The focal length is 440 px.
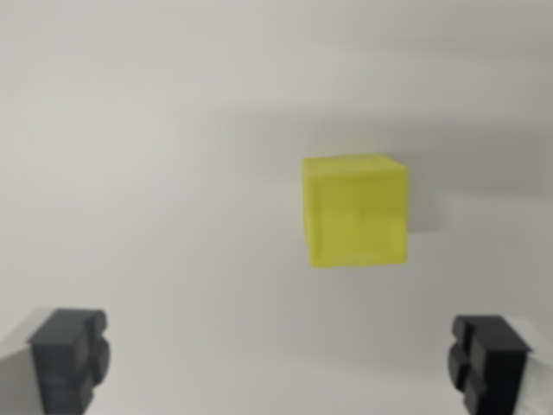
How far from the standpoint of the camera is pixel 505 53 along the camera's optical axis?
0.883ft

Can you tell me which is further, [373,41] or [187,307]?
[187,307]

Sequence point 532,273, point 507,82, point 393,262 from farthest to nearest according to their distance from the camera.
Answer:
point 532,273
point 507,82
point 393,262

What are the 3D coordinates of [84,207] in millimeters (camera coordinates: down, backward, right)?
(-1, -295, -133)

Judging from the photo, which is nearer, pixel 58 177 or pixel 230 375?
pixel 58 177

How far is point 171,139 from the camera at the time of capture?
283 mm

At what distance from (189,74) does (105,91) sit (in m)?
0.05

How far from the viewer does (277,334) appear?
0.32 metres

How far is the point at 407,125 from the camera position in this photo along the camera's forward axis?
28.0 centimetres

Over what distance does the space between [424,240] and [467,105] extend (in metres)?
0.09

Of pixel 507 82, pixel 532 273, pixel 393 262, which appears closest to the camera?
pixel 393 262

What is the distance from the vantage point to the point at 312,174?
0.785ft

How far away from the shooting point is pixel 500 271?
304mm

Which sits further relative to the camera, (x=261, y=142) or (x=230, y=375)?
(x=230, y=375)

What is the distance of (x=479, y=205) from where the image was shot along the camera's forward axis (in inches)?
11.53

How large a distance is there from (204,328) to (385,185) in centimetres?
16.9

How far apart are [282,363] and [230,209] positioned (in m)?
0.12

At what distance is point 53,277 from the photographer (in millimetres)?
307

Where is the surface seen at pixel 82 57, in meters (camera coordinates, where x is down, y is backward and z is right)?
(-0.093, -0.271, -0.123)

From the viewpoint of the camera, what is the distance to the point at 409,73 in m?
0.27

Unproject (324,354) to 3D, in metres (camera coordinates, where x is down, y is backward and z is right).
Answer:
(0.107, -0.322, 0.030)

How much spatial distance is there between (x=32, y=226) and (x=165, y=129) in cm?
11.5
